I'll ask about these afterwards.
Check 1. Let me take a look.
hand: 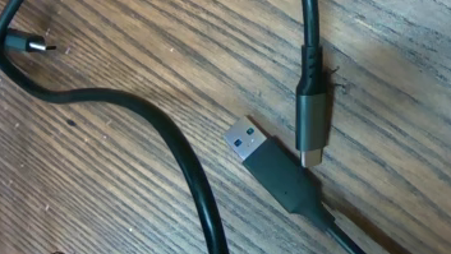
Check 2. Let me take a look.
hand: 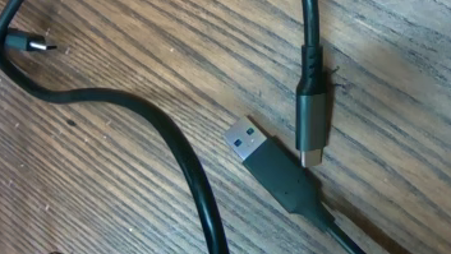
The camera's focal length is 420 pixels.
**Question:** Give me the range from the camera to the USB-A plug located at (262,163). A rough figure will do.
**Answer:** about 147mm

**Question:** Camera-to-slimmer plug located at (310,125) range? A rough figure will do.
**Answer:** about 137mm

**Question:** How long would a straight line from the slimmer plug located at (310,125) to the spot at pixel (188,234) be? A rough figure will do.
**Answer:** about 69mm

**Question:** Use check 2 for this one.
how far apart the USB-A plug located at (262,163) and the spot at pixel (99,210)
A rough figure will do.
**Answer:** about 79mm

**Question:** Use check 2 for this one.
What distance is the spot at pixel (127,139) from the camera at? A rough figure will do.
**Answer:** about 176mm

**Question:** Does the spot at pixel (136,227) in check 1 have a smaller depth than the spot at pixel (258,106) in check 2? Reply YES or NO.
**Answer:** NO

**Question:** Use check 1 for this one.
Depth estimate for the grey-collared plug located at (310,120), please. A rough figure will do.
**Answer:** about 136mm

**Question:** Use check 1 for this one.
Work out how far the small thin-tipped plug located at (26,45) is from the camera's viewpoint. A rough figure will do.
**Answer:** about 168mm

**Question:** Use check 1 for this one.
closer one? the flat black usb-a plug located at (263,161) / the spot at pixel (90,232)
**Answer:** the flat black usb-a plug located at (263,161)

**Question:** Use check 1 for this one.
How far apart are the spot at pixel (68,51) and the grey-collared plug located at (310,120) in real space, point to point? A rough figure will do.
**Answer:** about 109mm

